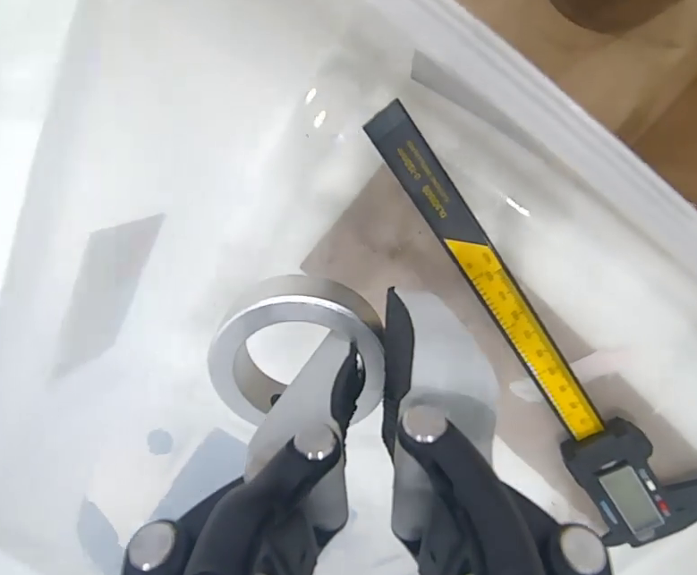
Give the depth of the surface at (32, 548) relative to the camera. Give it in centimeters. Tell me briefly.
The surface at (32, 548) has a depth from the camera of 28.9cm.
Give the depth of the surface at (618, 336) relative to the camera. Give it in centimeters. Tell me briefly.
The surface at (618, 336) has a depth from the camera of 16.9cm.
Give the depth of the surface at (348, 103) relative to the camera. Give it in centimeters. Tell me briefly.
The surface at (348, 103) has a depth from the camera of 16.2cm.
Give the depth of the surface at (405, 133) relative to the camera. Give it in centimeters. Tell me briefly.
The surface at (405, 133) has a depth from the camera of 15.7cm.
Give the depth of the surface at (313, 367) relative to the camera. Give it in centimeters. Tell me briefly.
The surface at (313, 367) has a depth from the camera of 11.0cm.
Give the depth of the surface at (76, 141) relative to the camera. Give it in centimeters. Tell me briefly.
The surface at (76, 141) has a depth from the camera of 18.5cm.
